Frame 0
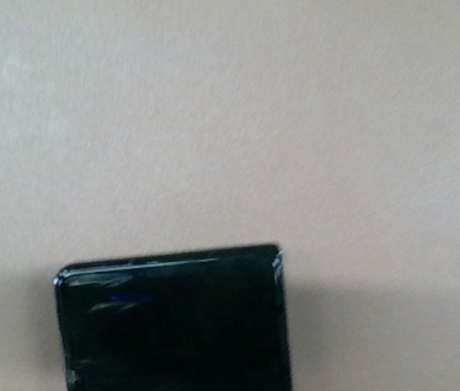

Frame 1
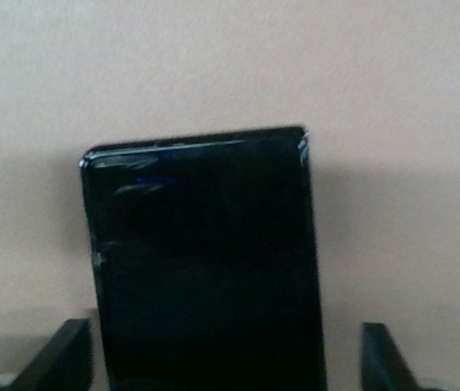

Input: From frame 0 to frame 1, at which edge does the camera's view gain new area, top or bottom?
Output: bottom
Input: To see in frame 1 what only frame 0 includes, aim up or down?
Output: up
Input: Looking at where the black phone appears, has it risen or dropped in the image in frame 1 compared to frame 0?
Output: risen
